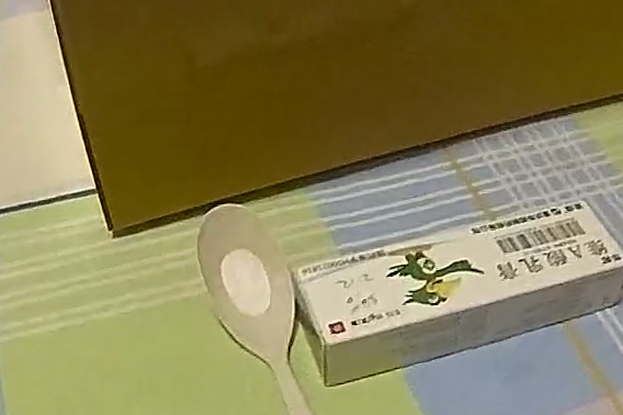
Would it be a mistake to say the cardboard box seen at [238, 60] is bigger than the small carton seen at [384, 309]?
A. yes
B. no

B

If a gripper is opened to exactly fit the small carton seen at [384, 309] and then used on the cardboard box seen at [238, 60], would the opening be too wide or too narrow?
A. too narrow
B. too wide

A

